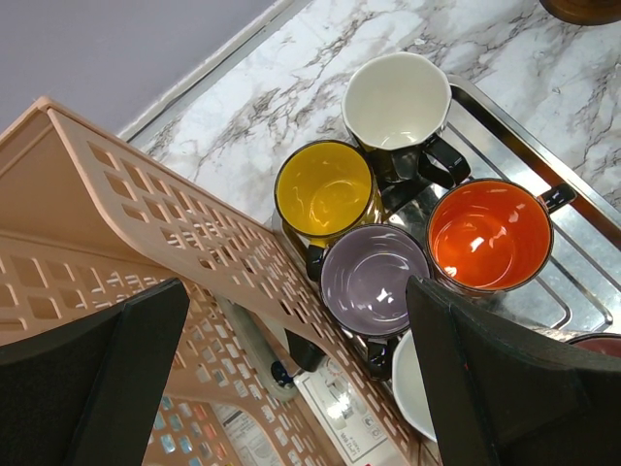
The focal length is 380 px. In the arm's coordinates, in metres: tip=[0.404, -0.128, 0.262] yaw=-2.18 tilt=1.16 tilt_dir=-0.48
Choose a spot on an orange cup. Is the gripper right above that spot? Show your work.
Orange cup: at (490, 233)
Where the gripper would land: (368, 317)
Offset right in the image ≈ 0.115 m
Offset up in the image ≈ 0.075 m
Image right, in the arm's axes = (cos(yaw), sin(yaw)) = (cos(-2.18), sin(-2.18)) = (-0.572, -0.820)
Image up, in the arm's axes = (-sin(yaw), cos(yaw)) = (0.820, -0.572)
Move = offset right × image right + offset up × image up = 0.115 × (-0.572, -0.820) + 0.075 × (0.820, -0.572) = (-0.004, -0.137) m
Goal = tip + move = (0.404, -0.128) + (-0.004, -0.137) = (0.400, -0.265) m
Length of the move = √((-0.004)² + (-0.137)²) = 0.137 m
Lined up (within 0.02 m)? 0.137 ≥ 0.02, so no
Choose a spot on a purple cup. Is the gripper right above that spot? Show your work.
Purple cup: at (370, 264)
Where the gripper would land: (368, 317)
Offset right in the image ≈ 0.002 m
Offset up in the image ≈ 0.051 m
Image right, in the arm's axes = (cos(yaw), sin(yaw)) = (cos(-2.18), sin(-2.18)) = (-0.572, -0.820)
Image up, in the arm's axes = (-sin(yaw), cos(yaw)) = (0.820, -0.572)
Move = offset right × image right + offset up × image up = 0.002 × (-0.572, -0.820) + 0.051 × (0.820, -0.572) = (0.041, -0.031) m
Goal = tip + move = (0.404, -0.128) + (0.041, -0.031) = (0.445, -0.159) m
Length of the move = √(0.041² + (-0.031)²) = 0.051 m
Lined up (within 0.02 m)? 0.051 ≥ 0.02, so no
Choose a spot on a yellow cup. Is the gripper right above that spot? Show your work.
Yellow cup: at (326, 193)
Where the gripper would land: (368, 317)
Offset right in the image ≈ -0.041 m
Offset up in the image ≈ 0.130 m
Image right, in the arm's axes = (cos(yaw), sin(yaw)) = (cos(-2.18), sin(-2.18)) = (-0.572, -0.820)
Image up, in the arm's axes = (-sin(yaw), cos(yaw)) = (0.820, -0.572)
Move = offset right × image right + offset up × image up = -0.041 × (-0.572, -0.820) + 0.130 × (0.820, -0.572) = (0.130, -0.041) m
Goal = tip + move = (0.404, -0.128) + (0.130, -0.041) = (0.534, -0.169) m
Length of the move = √(0.130² + (-0.041)²) = 0.136 m
Lined up (within 0.02 m)? 0.136 ≥ 0.02, so no
